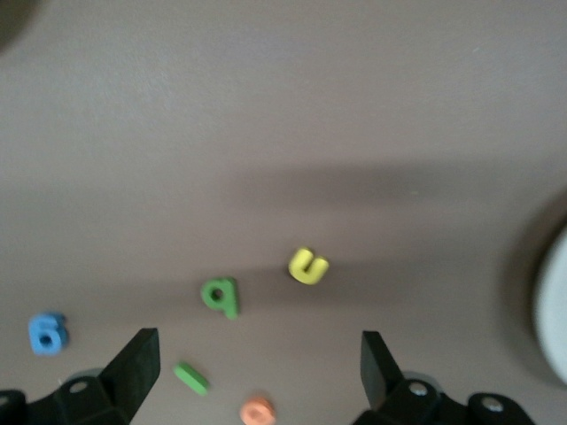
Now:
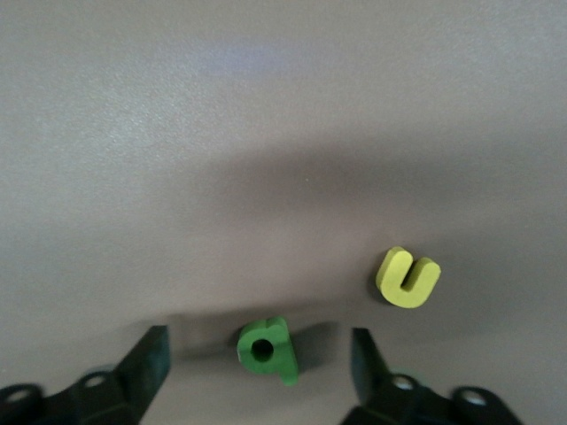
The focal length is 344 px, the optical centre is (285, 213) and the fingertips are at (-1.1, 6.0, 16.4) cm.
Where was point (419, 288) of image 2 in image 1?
[315, 273]
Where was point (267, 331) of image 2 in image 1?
[221, 285]
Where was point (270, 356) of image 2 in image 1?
[221, 299]
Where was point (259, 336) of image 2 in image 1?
[216, 287]
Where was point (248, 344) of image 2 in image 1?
[209, 290]
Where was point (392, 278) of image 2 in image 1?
[299, 265]
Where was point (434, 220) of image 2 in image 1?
[329, 234]
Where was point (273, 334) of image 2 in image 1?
[225, 287]
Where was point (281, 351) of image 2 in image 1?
[228, 297]
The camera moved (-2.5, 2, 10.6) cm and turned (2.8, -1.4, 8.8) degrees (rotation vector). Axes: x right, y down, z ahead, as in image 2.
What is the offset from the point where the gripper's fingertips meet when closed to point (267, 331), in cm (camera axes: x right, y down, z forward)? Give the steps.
Same point in image 1: (221, 285)
Lens distortion: small
Corrected for the turn = (221, 285) rotated by (-2.8, 1.4, -8.8) degrees = (242, 311)
Parallax in x = 242 − 267 = -25 px
Pixels from centre = 242 − 285 = -43 px
Depth = (focal length × move right − pixels from centre × move ahead) / parallax = (344 × (-2.5) − (-43) × 10.6) / (-25) = (-860 − (-455.8)) / (-25) = -404.2 / (-25) = 16.2 cm
Right of the camera = (x − centre x) × depth / focal length = (267 − 285) × 16.2 / 344 = -0.8 cm
Down from the camera = (y − centre y) × depth / focal length = (331 − 213) × 16.2 / 344 = 5.6 cm
Offset = (right, down, depth) − fingertips = (-0.8, 5.6, 16.2) − (-1.1, 6.0, 16.4) = (0.3, -0.4, -0.2) cm
Between the fingers? yes
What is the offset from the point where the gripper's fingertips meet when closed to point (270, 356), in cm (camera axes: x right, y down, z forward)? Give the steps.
Same point in image 1: (221, 299)
Lens distortion: small
Corrected for the turn = (221, 299) rotated by (-2.8, 1.4, -8.8) degrees = (244, 325)
Parallax in y = 325 − 356 = -31 px
Pixels from centre = 325 − 213 = 112 px
Depth = (focal length × move down − pixels from centre × move ahead) / parallax = (344 × 2 − 112 × 10.6) / (-31) = (688 − 1187.2) / (-31) = -499.2 / (-31) = 16.1 cm
Right of the camera = (x − centre x) × depth / focal length = (270 − 285) × 16.1 / 344 = -0.7 cm
Down from the camera = (y − centre y) × depth / focal length = (356 − 213) × 16.1 / 344 = 6.7 cm
Offset = (right, down, depth) − fingertips = (-0.7, 6.7, 16.1) − (-1.1, 6.0, 16.4) = (0.4, 0.7, -0.3) cm
Between the fingers? yes
